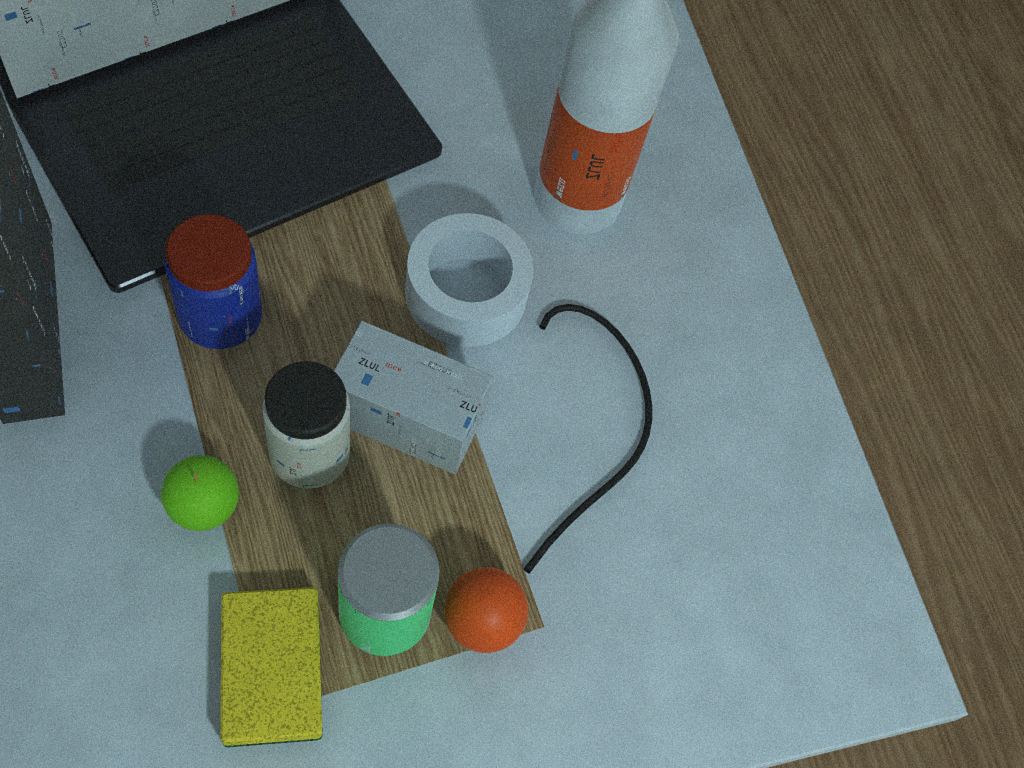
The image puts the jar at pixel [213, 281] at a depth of 966 millimeters.
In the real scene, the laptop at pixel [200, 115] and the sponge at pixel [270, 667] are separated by 546 millimeters, point to point.
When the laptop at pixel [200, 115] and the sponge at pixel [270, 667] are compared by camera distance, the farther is the laptop.
